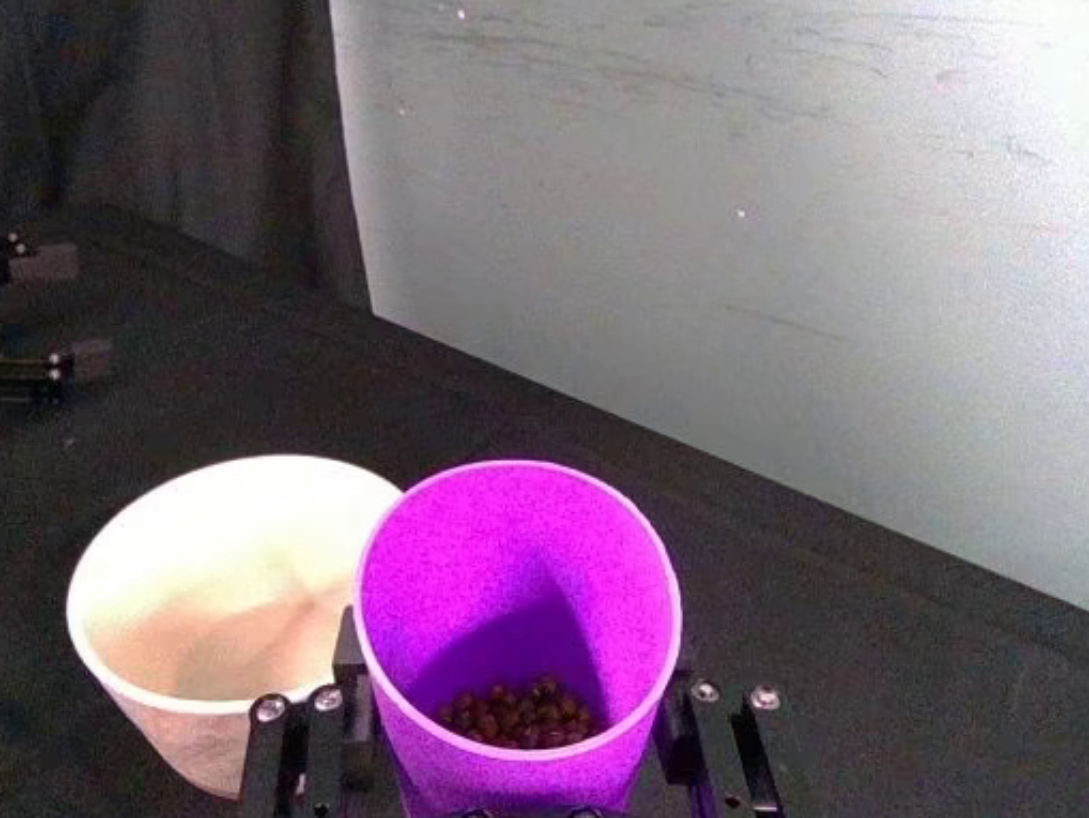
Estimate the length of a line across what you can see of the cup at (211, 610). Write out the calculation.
Physical size ≈ 12.9 cm
Edges: (127, 713), (334, 462)
Apparent size = sqrt((334 - 127)^2 + (713 - 462)^2) = 325 px
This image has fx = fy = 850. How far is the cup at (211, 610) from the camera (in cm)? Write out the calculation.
Depth = focal length * physical size / apparent size = 850 * 12.9 / 325 = 33.7 cm
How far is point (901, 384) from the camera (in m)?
0.704
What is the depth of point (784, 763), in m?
0.124
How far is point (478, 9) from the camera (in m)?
0.842
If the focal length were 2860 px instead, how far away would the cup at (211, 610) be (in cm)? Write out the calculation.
Depth = focal length * physical size / apparent size = 2860 * 12.9 / 325 = 113.5 cm
